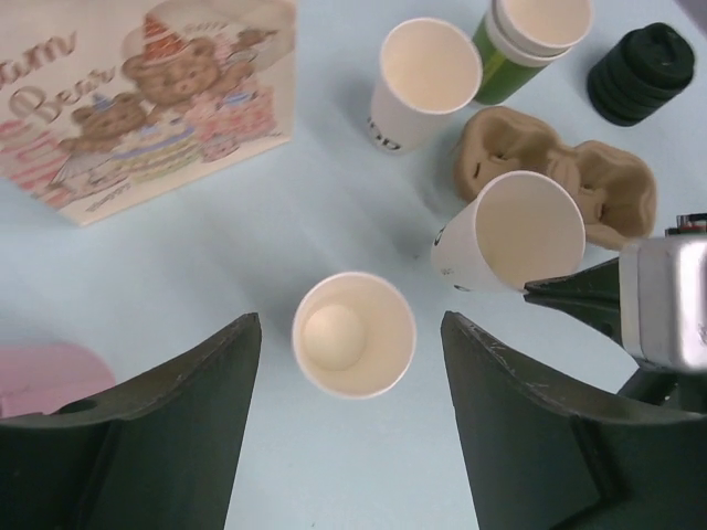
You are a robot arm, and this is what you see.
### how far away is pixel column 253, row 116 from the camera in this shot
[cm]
35.8 centimeters from the camera.

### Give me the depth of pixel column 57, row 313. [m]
It's about 0.367 meters away.

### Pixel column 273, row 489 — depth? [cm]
Roughly 37.4 centimeters.

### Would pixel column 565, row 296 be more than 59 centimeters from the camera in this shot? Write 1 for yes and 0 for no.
0

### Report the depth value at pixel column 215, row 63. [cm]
Maybe 28.2 centimeters.

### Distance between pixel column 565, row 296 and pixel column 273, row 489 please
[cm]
Estimated: 29.0 centimeters.

